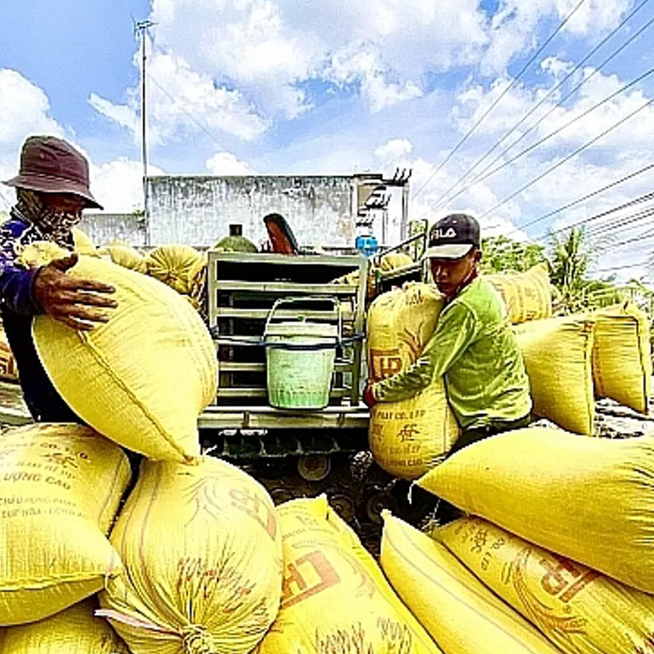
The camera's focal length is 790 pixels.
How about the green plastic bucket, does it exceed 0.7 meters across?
no
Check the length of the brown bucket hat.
0.29 meters
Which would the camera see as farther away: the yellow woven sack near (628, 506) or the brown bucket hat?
the brown bucket hat
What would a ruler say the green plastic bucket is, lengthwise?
0.47 meters
